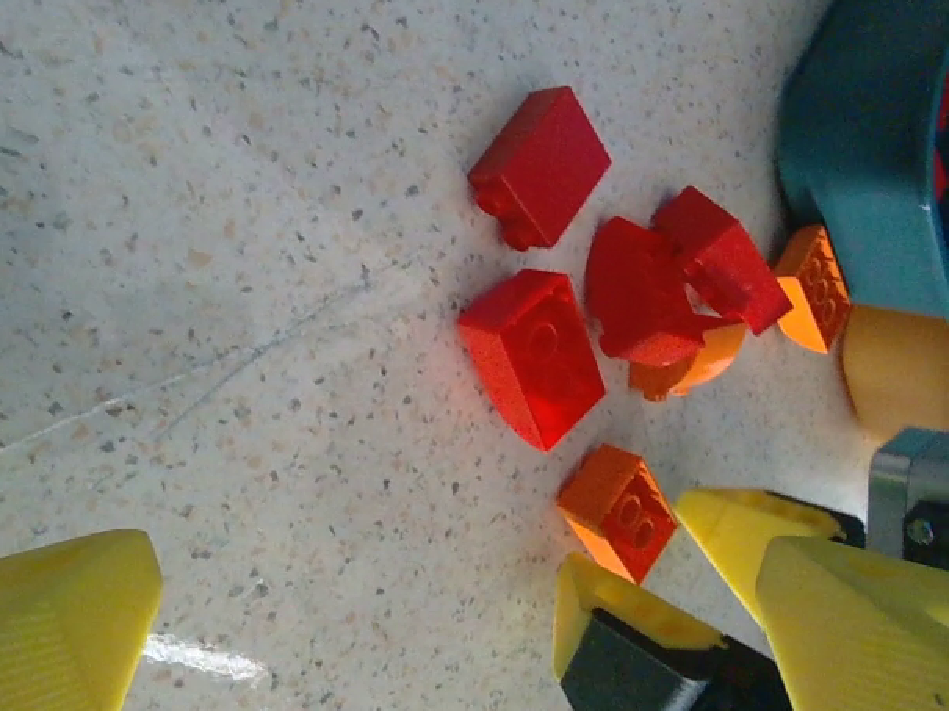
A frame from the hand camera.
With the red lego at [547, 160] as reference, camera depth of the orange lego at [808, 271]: farther.
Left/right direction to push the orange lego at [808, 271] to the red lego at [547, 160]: left.
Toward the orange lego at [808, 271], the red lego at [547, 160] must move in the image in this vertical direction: down.
